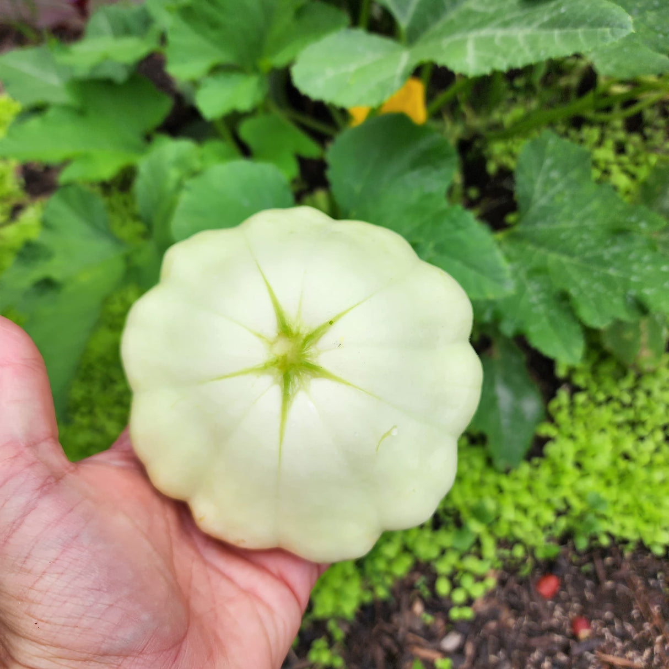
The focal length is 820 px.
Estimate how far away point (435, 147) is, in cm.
58.7
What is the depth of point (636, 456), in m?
0.703
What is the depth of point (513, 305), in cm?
61.4
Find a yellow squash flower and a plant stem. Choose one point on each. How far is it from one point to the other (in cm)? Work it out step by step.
Yellow squash flower: pixel (399, 103), depth ≈ 68.0 cm
Plant stem: pixel (305, 120), depth ≈ 75.9 cm
Gap in the image plane ≈ 8.1 cm
Depth gap = 75.9 - 68.0 = 7.9 cm
Distance = sqrt(gap in the image plane^2 + depth gap^2) = sqrt(8.1^2 + 7.9^2) = 11.3 cm
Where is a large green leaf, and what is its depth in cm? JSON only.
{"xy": [415, 199], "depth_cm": 57.8}
